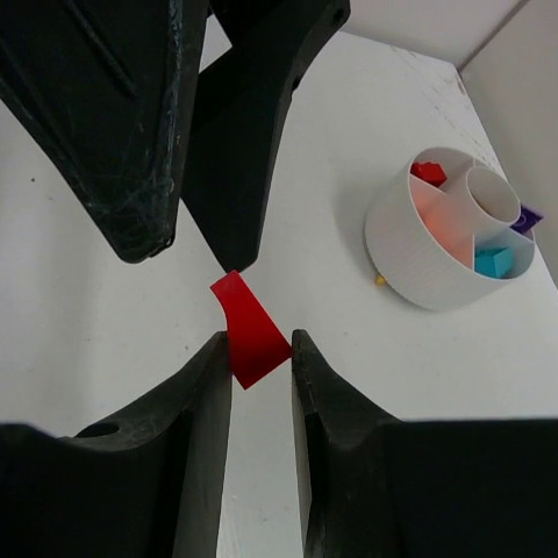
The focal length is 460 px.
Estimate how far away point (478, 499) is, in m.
0.030
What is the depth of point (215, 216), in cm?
17.7
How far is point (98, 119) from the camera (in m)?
0.100
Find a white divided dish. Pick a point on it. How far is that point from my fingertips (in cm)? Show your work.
Where the fingertips would meet: pixel (262, 341), depth ≈ 14.9 cm
White divided dish: pixel (424, 231), depth ≈ 38.5 cm
Ahead = object depth - fingertip depth = 38.5 - 14.9 = 23.6 cm
Right of the fingertips ≈ 12.8 cm
Down from the fingertips ≈ -6.2 cm
Total distance = √(ahead² + right² + down²) = √(23.6² + 12.8² + (-6.2)²) = 27.6 cm
